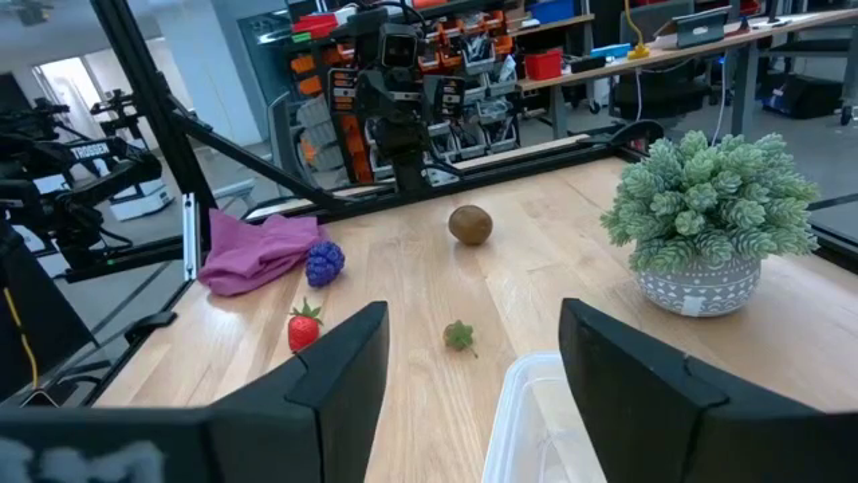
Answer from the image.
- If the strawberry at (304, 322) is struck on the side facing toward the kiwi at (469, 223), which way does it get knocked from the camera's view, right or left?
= left
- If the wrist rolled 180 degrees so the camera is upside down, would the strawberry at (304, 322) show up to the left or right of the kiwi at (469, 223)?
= right
